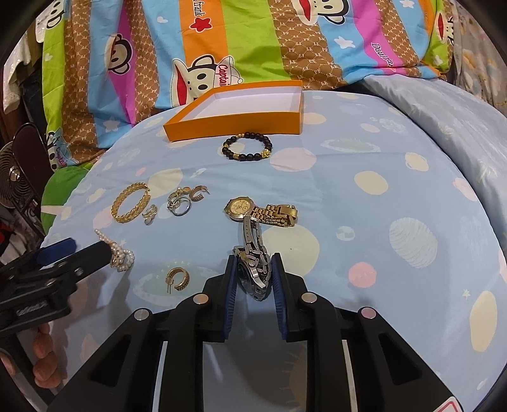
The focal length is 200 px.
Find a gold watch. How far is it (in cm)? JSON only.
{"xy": [277, 215], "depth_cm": 14.5}
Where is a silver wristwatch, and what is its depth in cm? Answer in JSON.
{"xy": [254, 260], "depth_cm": 11.6}
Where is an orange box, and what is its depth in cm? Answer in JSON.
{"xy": [266, 107], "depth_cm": 31.6}
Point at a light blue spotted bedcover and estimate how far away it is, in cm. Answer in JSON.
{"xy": [391, 232], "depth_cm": 12.5}
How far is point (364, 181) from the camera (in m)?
0.163
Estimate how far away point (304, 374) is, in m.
0.080
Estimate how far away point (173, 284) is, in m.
0.129
